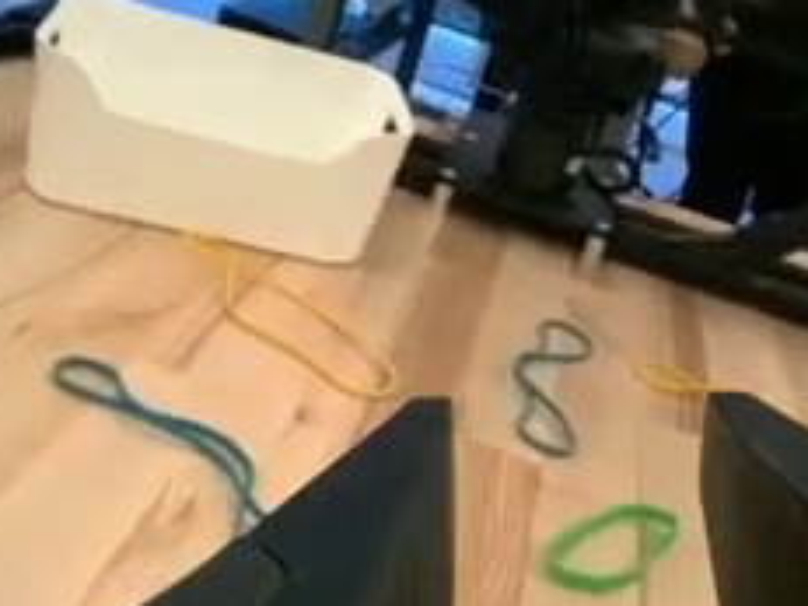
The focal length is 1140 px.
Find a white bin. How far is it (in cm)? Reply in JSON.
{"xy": [264, 169], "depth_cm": 58.1}
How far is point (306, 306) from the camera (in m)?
0.556
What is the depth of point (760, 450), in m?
0.092
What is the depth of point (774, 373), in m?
0.673
